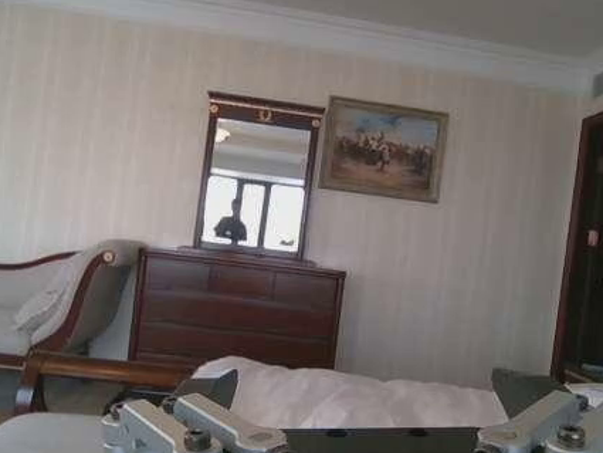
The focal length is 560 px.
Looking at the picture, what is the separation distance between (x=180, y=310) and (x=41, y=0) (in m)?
2.14

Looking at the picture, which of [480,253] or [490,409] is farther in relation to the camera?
[480,253]

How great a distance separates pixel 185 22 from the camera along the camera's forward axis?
3661 mm

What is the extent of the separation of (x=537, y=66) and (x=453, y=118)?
0.70m

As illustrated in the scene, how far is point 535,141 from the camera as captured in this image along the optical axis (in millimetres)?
3777

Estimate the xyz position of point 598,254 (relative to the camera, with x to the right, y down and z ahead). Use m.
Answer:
(1.966, 0.187, 3.584)

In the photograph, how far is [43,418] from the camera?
1.52 meters

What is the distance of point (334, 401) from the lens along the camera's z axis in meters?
1.32

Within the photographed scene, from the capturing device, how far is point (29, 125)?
11.779 ft

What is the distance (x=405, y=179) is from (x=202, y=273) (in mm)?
1476

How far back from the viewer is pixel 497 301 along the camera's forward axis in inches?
146.56

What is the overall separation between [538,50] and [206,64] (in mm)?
2213

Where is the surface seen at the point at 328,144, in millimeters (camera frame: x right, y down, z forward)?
(180, -534, 3683)

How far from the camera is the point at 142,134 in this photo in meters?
3.63

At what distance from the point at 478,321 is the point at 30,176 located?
3034 millimetres

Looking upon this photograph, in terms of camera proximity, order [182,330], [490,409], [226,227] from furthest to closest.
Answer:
[226,227] → [182,330] → [490,409]

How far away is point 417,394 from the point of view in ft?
5.00

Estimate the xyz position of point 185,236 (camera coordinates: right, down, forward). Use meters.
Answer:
(-0.736, 0.066, 3.621)

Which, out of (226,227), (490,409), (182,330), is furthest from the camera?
(226,227)

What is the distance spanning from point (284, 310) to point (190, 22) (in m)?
1.94

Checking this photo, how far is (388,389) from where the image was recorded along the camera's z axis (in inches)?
60.68

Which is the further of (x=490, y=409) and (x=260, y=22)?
(x=260, y=22)

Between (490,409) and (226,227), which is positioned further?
(226,227)
